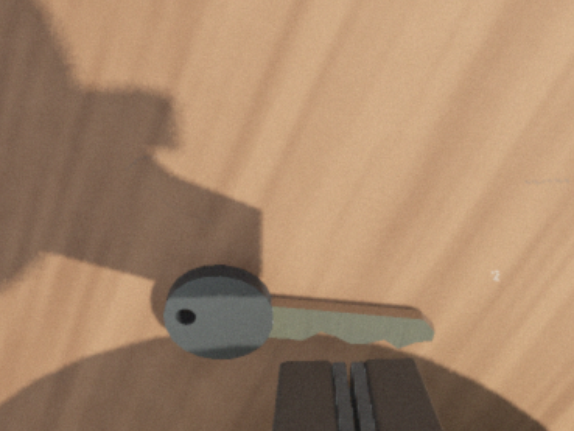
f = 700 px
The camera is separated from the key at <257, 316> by 13 centimeters.
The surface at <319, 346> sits 14 centimeters from the camera.
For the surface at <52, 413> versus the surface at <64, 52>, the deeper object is the surface at <52, 413>.
